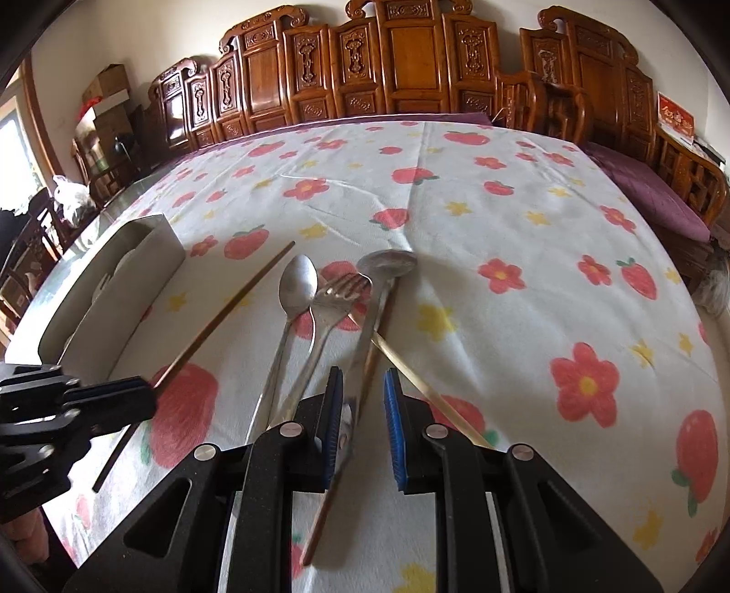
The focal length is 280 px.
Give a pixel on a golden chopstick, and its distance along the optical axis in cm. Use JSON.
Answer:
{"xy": [424, 387], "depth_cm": 14.3}

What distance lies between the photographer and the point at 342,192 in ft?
0.95

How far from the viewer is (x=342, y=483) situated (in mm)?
116

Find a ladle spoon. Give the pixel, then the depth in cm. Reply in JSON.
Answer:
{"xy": [387, 265], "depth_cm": 19.8}

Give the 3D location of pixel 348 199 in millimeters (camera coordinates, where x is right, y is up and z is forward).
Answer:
(-15, 113, 277)

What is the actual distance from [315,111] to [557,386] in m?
1.32

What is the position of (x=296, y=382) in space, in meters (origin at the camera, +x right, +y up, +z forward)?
(-0.039, -0.043, 0.154)

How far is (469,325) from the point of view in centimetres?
16.3

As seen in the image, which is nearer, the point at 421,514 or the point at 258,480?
the point at 258,480

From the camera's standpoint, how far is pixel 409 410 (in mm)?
92

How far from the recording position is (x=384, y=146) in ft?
1.24

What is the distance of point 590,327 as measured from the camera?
0.14 meters

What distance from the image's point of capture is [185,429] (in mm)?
140

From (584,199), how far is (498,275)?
8.31 inches

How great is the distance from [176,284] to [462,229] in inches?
10.76

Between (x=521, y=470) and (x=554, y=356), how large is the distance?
0.11 m

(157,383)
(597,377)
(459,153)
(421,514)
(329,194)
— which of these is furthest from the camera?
(459,153)

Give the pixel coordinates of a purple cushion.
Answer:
(653, 196)

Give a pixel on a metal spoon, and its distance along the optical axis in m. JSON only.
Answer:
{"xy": [299, 278], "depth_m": 0.191}

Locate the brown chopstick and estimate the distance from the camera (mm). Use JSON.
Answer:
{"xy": [220, 319], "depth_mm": 195}

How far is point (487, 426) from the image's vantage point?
0.12m

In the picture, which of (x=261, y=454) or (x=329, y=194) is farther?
(x=329, y=194)

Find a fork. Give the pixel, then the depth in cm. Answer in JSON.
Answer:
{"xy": [342, 291], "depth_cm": 18.4}
